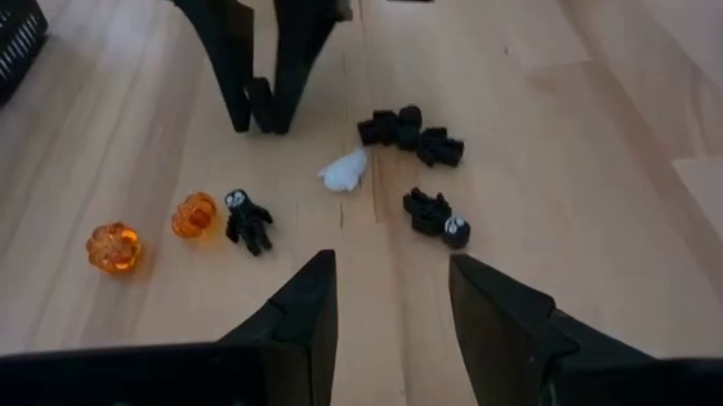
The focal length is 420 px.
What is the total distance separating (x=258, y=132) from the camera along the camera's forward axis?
9.40 inches

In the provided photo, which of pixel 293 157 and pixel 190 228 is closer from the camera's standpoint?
pixel 190 228

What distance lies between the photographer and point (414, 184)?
0.203 meters

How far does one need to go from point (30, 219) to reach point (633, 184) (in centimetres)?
30.3

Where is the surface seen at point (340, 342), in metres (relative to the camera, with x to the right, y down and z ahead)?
(-0.008, 0.055, 0.164)

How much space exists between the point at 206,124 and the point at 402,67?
0.122 m

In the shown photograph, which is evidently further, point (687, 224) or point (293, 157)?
point (293, 157)

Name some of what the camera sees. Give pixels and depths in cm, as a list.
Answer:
- wooden bench (632, 135): 20.1 cm

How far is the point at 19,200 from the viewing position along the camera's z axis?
0.236m

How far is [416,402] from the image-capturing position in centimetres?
14.8

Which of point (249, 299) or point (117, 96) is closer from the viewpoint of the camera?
point (249, 299)

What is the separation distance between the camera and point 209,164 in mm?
230

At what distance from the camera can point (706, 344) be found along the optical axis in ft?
0.470

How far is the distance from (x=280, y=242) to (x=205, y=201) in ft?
0.137

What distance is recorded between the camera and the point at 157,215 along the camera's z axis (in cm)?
21.4

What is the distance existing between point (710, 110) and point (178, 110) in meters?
0.295

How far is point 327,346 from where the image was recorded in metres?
0.083

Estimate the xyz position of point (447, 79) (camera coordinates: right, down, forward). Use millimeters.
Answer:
(51, -72, 243)
